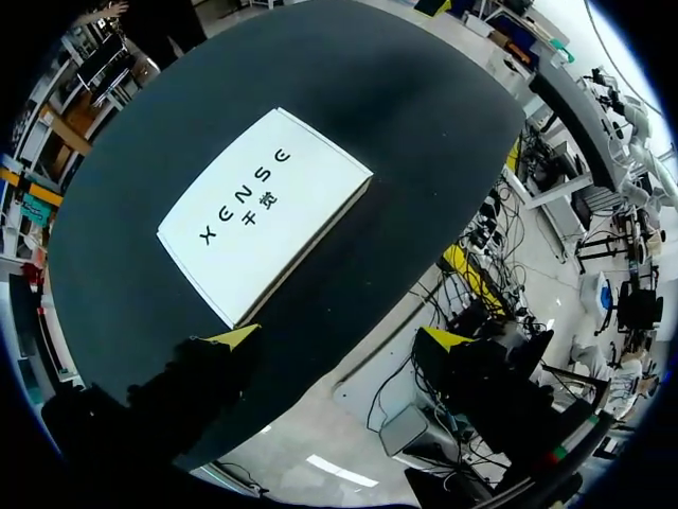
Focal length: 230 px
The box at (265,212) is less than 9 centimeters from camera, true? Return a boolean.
False
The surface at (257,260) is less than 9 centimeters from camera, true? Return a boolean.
False
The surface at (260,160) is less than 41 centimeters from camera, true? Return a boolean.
True
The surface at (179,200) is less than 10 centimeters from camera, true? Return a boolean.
False
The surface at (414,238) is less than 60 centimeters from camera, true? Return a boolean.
True
